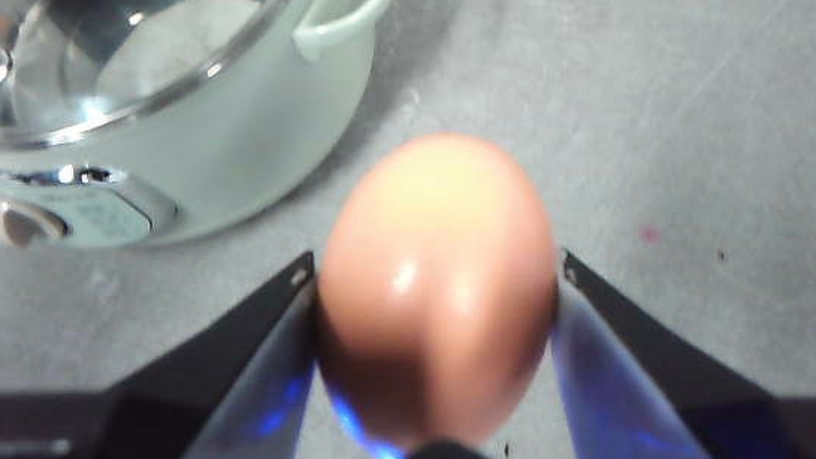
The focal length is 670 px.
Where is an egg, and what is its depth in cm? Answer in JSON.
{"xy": [438, 278], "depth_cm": 10.0}
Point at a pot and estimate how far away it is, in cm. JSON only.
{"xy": [162, 9], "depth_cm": 43.9}
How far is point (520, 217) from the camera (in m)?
0.11
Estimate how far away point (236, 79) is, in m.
0.29
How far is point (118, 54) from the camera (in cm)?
42.9
